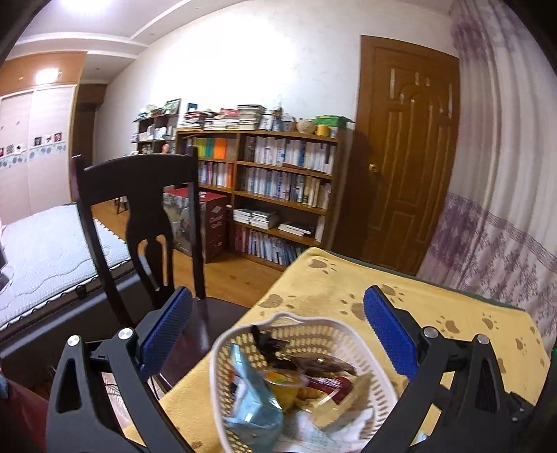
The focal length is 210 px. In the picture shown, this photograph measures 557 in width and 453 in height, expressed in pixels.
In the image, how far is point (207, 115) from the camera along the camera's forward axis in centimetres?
169.0

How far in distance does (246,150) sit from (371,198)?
106.9cm

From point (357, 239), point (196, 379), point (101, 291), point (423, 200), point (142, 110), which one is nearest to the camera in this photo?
point (196, 379)

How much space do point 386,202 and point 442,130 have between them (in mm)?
762

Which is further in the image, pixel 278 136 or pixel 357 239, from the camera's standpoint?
pixel 357 239

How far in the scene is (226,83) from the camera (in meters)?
1.736

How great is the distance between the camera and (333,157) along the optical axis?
1.395 metres

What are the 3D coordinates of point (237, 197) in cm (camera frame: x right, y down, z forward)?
(-33.2, -27.2, 182.2)

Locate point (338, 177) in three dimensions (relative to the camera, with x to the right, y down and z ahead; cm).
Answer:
(45.2, -37.3, 149.9)

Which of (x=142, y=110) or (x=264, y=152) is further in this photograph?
(x=142, y=110)

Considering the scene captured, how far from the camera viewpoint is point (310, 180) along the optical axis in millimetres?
1513

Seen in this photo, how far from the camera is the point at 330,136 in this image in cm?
132.9

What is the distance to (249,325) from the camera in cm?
20.6

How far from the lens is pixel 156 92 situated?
2202 millimetres

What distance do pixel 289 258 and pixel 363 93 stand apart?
1.463 m

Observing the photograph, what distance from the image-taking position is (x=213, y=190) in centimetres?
193.1

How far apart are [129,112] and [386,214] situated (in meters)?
3.960

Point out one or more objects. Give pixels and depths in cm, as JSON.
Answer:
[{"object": "light-blue packet", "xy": [254, 401], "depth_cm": 12.8}, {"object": "white lattice basket", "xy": [369, 352], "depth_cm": 18.8}, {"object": "yellow paw-print tablecloth", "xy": [327, 279], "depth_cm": 41.0}]
